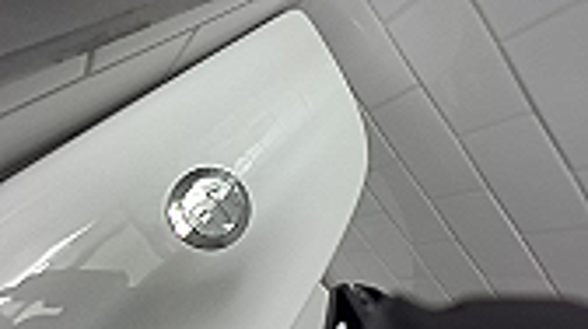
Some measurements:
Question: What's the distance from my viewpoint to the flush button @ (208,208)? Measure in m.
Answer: Estimated at 0.221 m.

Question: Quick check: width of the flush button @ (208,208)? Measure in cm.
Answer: Roughly 5.9 cm.

